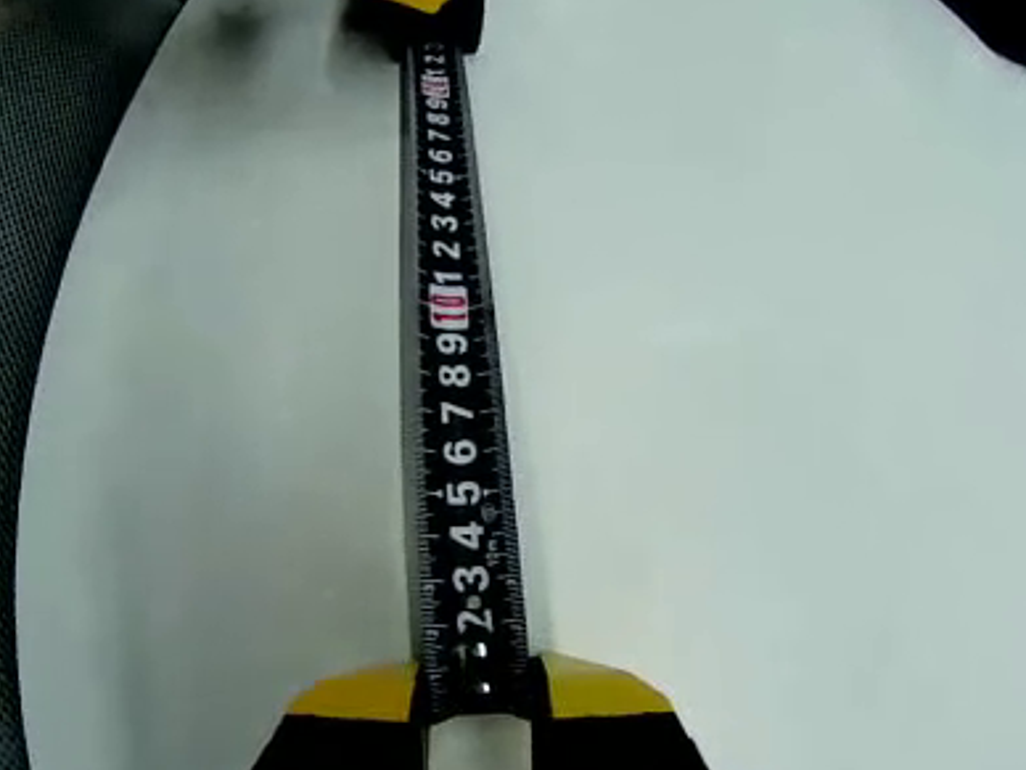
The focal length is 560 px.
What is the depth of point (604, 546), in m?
0.133
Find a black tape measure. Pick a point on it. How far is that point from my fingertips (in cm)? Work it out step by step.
Where the fingertips would meet: at (479, 654), depth ≈ 12.5 cm
Black tape measure: at (469, 580), depth ≈ 11.9 cm
Forward = object depth - fingertip depth = 11.9 - 12.5 = -0.6 cm
Right of the fingertips ≈ -0.3 cm
Down from the fingertips ≈ -2.2 cm
Straight-line distance = √(forward² + right² + down²) = √((-0.6)² + (-0.3)² + (-2.2)²) = 2.3 cm
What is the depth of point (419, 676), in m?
0.098
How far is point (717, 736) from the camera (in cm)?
11.2
